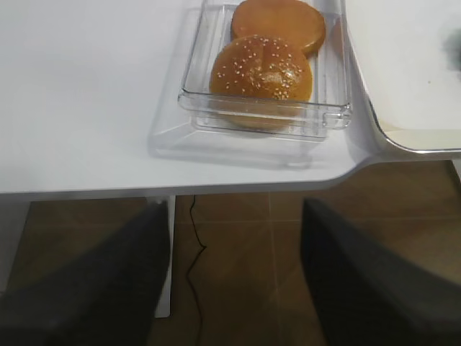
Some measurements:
Prompt: Is the separation between the tan bun at column 292, row 21 and the tool tip below 0.1 meters? Write 1 for yes and 0 for no.
Response: 0

